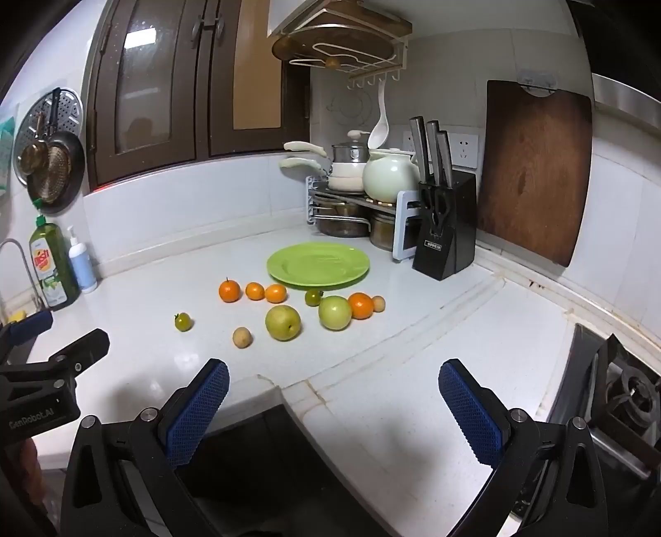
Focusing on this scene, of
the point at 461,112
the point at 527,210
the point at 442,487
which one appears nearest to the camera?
the point at 442,487

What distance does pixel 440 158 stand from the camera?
0.40m

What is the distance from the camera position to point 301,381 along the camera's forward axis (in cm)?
28.5

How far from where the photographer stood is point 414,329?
1.213 ft

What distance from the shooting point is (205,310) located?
406mm

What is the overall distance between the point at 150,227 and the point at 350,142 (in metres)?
0.63

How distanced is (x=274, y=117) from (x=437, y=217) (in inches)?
24.93

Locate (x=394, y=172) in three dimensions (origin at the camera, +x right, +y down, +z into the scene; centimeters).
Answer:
(13.2, -24.3, 51.2)

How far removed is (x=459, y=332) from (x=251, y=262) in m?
0.47

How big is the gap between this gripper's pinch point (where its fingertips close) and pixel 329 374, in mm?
182

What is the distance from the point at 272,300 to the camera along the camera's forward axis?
0.42 m

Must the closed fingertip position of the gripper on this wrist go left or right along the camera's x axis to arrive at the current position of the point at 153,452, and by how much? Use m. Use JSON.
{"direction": "left", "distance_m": 0.052}

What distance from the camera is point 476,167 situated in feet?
1.68

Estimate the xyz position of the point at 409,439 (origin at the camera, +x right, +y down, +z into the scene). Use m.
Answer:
(0.075, 0.157, 0.213)

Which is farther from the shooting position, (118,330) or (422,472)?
(118,330)

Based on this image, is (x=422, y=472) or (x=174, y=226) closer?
(x=422, y=472)

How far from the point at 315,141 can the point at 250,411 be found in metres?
0.83

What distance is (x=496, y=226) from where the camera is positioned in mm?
499

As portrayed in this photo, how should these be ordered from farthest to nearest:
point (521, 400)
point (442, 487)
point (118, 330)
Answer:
1. point (118, 330)
2. point (521, 400)
3. point (442, 487)

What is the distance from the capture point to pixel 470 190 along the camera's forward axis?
1.469ft

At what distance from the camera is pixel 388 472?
0.600 feet

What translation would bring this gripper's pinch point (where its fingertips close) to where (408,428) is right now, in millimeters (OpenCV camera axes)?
(76, 113, 97)

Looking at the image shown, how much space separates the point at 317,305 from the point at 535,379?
36.7 centimetres

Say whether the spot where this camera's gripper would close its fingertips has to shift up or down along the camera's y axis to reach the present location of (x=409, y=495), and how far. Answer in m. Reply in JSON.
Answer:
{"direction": "down", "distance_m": 0.150}

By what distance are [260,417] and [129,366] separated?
0.705 feet

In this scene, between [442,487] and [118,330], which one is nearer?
[442,487]

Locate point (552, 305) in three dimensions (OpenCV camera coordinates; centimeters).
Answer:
(49.1, 4.8, 41.5)
